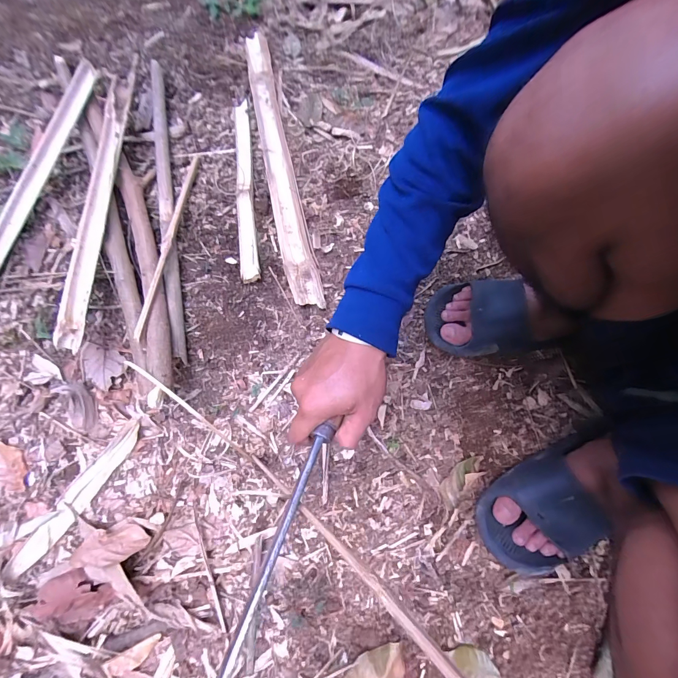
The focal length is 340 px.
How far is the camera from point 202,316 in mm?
520

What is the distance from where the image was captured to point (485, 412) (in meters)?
0.51

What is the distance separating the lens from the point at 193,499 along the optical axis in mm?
462

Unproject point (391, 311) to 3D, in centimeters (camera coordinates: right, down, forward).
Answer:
(4.8, -2.5, 31.6)

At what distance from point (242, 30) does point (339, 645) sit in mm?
1072

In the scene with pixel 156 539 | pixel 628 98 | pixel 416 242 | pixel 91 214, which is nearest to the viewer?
pixel 628 98

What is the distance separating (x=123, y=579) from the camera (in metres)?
0.42

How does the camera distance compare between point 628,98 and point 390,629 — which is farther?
point 390,629

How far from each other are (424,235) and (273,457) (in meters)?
0.35

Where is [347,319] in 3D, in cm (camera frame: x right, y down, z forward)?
(0.8, -1.8, 32.0)

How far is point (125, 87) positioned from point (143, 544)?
731 millimetres

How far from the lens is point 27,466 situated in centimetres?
47.0

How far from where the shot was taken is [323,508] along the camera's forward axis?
461 millimetres

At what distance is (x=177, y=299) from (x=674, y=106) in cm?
53.2

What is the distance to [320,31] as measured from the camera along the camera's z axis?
2.379 ft

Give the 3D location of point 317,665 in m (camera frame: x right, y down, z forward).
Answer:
(-0.025, 0.382, 0.403)

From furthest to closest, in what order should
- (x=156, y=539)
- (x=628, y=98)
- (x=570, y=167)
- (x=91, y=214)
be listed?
(x=91, y=214), (x=156, y=539), (x=570, y=167), (x=628, y=98)

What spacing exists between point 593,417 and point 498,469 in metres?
0.16

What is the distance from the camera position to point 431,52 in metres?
0.71

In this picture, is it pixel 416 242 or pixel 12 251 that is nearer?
pixel 416 242

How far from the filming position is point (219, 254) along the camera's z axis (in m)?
0.55

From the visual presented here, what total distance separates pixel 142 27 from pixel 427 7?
60.0cm

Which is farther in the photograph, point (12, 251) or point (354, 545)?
point (12, 251)
